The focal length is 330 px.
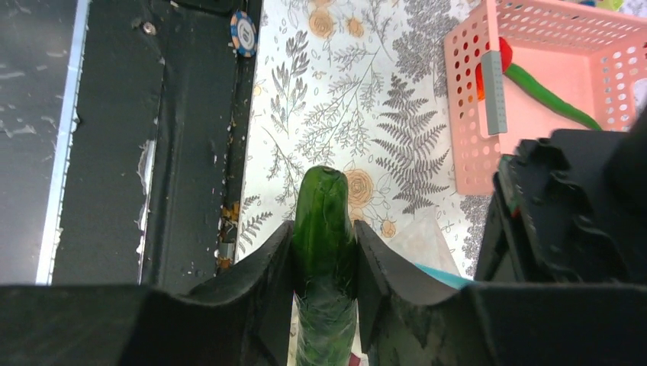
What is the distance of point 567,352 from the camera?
2.9 centimetres

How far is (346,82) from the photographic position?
0.349 metres

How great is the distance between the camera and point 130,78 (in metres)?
0.276

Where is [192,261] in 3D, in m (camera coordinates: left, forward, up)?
(0.116, 0.285, -0.065)

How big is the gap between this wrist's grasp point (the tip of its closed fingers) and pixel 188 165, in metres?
0.188

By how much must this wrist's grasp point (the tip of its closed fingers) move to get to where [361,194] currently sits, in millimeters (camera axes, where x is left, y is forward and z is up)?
(-37, 197, 11)

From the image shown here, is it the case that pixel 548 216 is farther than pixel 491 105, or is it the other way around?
pixel 491 105

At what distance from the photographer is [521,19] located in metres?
0.374

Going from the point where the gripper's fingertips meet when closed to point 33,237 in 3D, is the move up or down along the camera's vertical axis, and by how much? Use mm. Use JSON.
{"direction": "down", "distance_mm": 20}

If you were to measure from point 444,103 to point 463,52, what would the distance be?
5.9 cm

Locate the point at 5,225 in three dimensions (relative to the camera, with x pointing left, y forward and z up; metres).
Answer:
(0.237, 0.241, -0.029)

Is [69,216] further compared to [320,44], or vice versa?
[320,44]

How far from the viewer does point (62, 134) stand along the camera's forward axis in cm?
25.6

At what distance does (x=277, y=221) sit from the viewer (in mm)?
314

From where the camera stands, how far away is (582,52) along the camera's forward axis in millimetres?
475

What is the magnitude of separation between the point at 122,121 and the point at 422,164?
0.979 ft

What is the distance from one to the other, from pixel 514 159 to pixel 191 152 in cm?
25.4

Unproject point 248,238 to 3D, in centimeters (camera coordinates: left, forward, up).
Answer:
(7.2, 30.3, -4.7)

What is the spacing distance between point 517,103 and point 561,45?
112 mm

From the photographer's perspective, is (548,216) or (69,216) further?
(69,216)

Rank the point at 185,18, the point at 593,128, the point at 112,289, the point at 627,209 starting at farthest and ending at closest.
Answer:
the point at 593,128 > the point at 185,18 > the point at 627,209 > the point at 112,289

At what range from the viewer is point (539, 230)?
0.312ft

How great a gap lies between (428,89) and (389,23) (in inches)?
3.44

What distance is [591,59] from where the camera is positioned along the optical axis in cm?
48.3

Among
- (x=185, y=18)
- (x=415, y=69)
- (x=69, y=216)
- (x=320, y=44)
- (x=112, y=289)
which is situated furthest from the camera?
(x=415, y=69)

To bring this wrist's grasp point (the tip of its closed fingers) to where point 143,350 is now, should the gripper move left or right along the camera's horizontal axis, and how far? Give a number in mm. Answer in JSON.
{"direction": "left", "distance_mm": 17}

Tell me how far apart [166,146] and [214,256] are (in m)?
0.104
